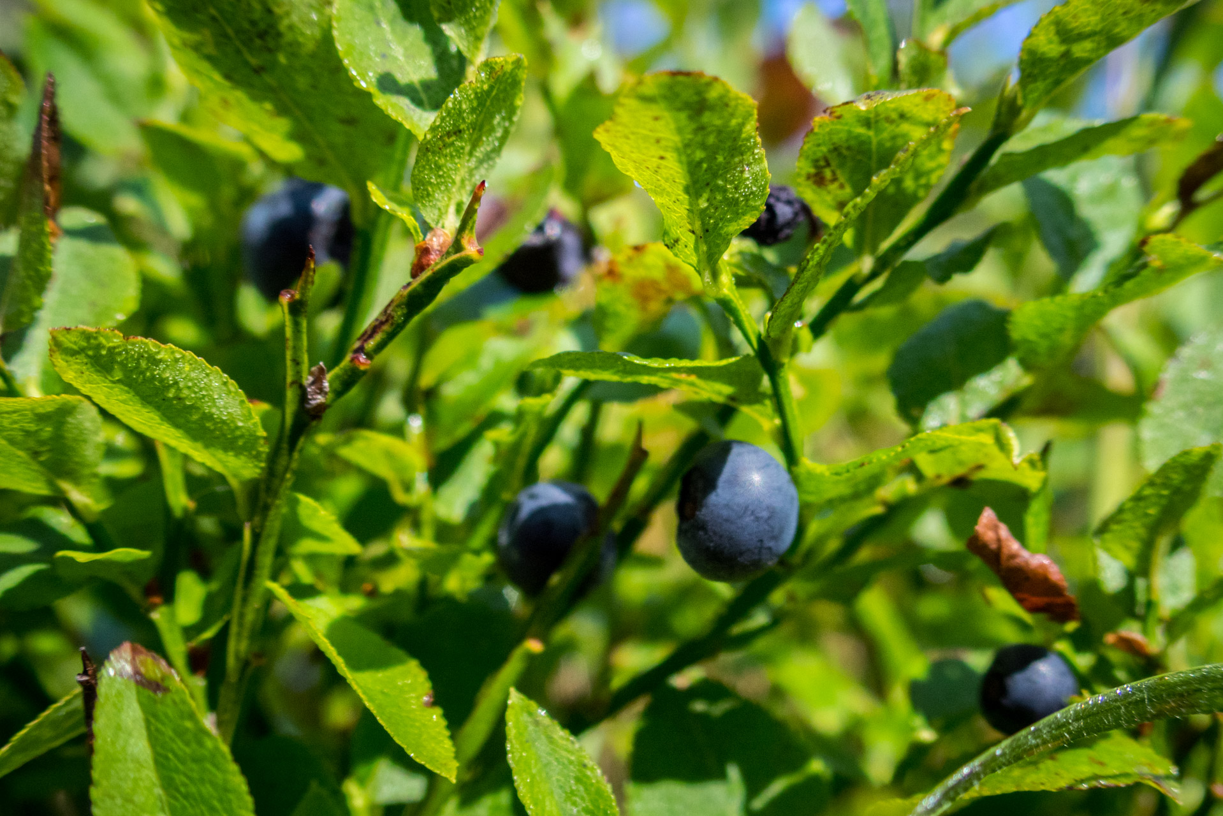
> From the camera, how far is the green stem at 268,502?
I'd say 71 millimetres.
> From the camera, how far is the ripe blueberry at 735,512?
I'd say 75 millimetres.
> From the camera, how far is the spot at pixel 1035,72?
I'd say 75 millimetres.
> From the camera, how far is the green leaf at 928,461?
I'd say 80 millimetres.
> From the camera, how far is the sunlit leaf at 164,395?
I'd say 68 millimetres.
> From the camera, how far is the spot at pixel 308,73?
I'd say 77 millimetres.
